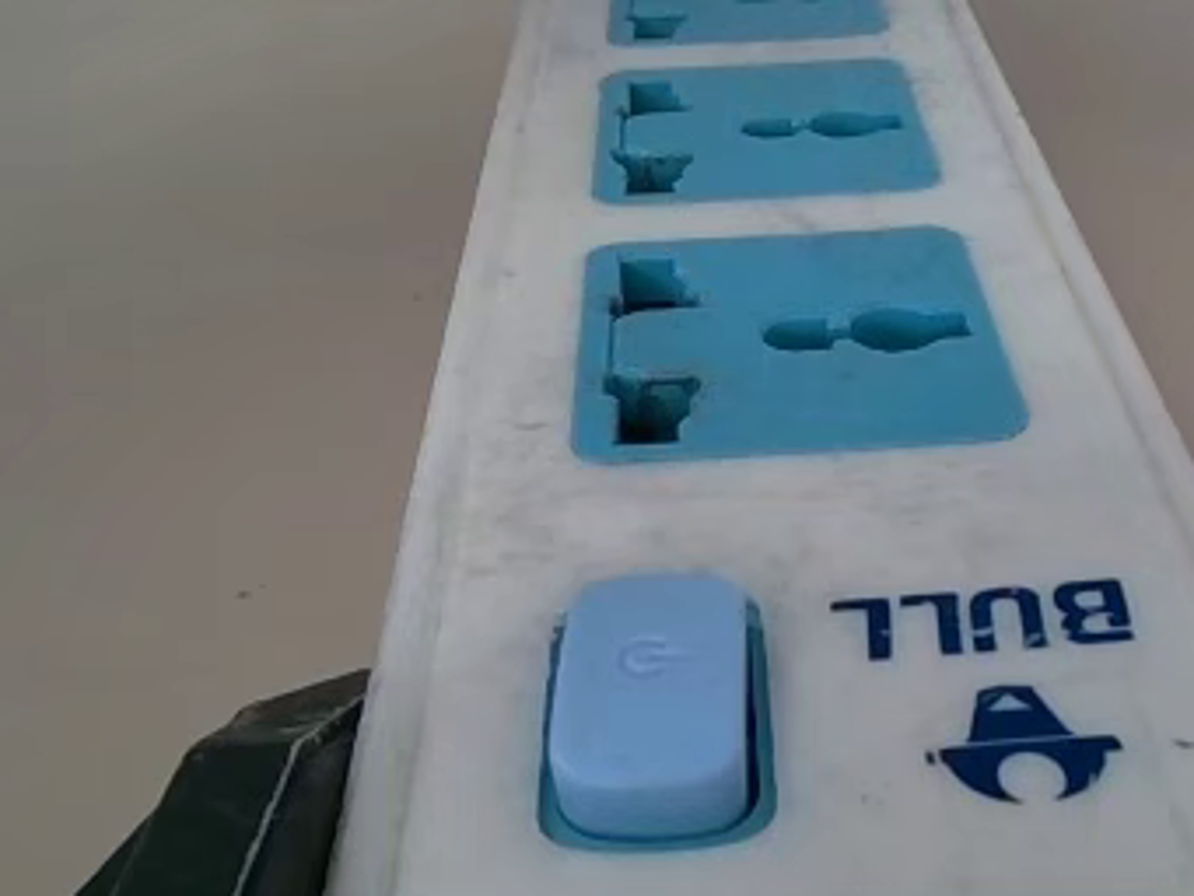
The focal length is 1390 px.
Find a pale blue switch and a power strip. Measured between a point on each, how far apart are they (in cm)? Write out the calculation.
Pale blue switch: at (646, 747), depth ≈ 7.3 cm
Power strip: at (856, 841), depth ≈ 7.2 cm
Gap across the image ≈ 1.2 cm
Depth gap = 7.3 - 7.2 = 0.1 cm
Total distance = sqrt(gap across the image^2 + depth gap^2) = sqrt(1.2^2 + 0.1^2) = 1.2 cm
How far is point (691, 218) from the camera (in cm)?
12.6
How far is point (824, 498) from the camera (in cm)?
9.3
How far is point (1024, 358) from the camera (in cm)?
10.6
